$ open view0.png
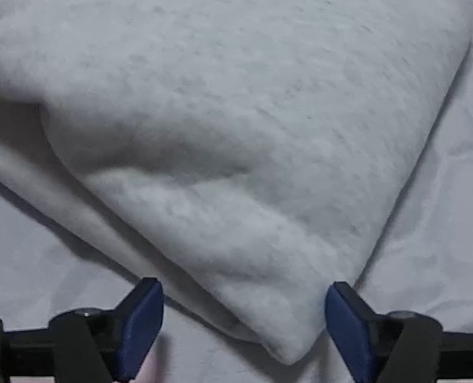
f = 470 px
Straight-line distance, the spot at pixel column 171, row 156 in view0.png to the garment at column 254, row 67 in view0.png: 0.05 m.
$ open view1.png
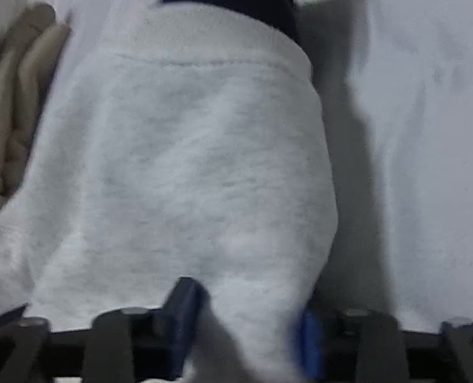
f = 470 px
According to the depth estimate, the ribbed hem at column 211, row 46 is 0.15 m from the camera.
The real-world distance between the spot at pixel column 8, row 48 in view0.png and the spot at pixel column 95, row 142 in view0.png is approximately 0.07 m.
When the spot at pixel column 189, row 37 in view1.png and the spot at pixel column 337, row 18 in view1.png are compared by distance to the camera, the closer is the spot at pixel column 189, row 37 in view1.png.
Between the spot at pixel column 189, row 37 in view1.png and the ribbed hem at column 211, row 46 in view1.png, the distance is 0.01 m.
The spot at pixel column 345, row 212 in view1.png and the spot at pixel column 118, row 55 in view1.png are 0.11 m apart.
